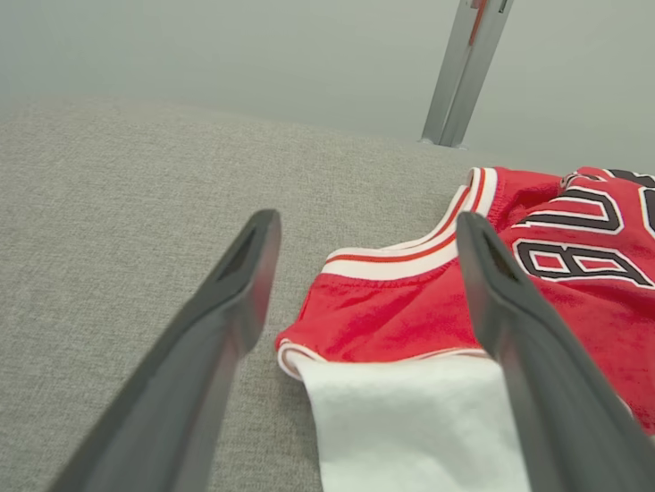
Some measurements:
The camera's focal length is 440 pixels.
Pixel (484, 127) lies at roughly 28.7 inches from the camera.
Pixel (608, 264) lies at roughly 8.9 inches from the camera.
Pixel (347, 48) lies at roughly 25.9 inches from the camera.
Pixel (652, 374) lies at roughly 8.1 inches from the camera.
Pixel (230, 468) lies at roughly 7.1 inches from the camera.
